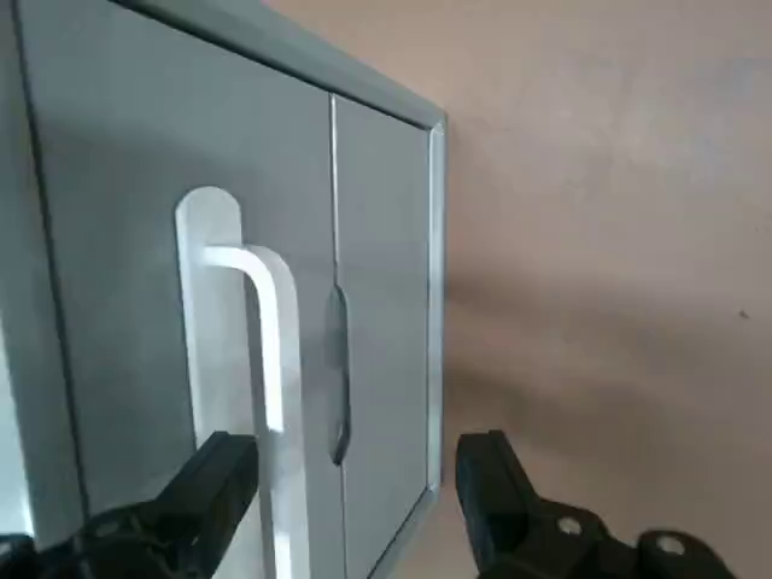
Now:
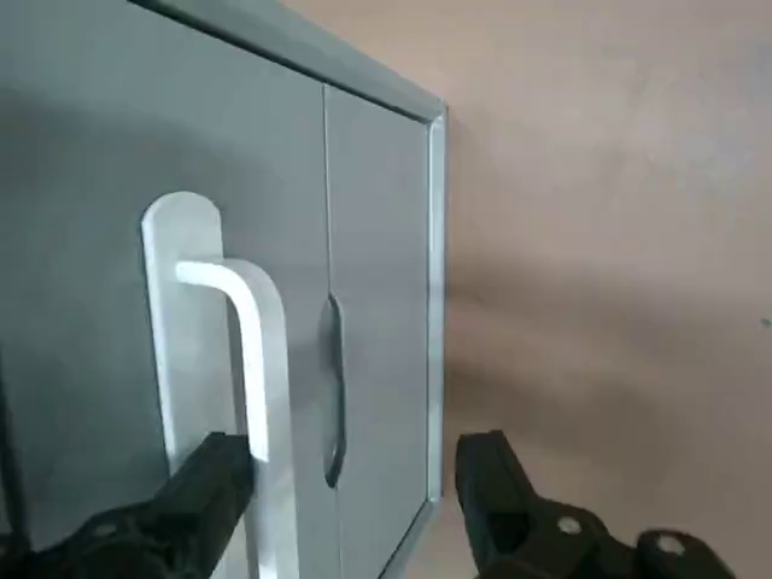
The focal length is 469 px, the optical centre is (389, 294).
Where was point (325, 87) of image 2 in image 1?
[332, 97]
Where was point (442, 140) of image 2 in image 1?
[441, 146]
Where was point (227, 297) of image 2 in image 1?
[246, 280]
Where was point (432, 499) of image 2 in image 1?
[431, 488]
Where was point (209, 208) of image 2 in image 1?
[230, 201]
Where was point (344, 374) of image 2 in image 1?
[348, 361]
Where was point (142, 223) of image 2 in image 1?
[175, 214]
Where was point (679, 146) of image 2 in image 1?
[663, 151]
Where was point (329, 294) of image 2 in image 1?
[336, 285]
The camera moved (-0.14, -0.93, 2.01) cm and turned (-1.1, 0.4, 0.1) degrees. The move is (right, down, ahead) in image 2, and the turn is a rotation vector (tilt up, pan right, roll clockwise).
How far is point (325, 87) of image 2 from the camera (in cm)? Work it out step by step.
Match in image 1: (332, 97)
Lens distortion: small
Corrected for the turn = (332, 97) rotated by (1.1, -0.4, -0.1) degrees = (328, 86)
Disparity in x = 328 - 325 = 3 px, too small to triangulate
Depth by eye ≈ 21.8 cm
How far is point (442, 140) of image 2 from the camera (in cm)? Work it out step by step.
Match in image 1: (441, 146)
Lens distortion: small
Corrected for the turn = (441, 146) rotated by (1.1, -0.4, -0.1) degrees = (438, 136)
Disparity in x = 438 - 442 = -4 px, too small to triangulate
Depth by eye ≈ 35.4 cm
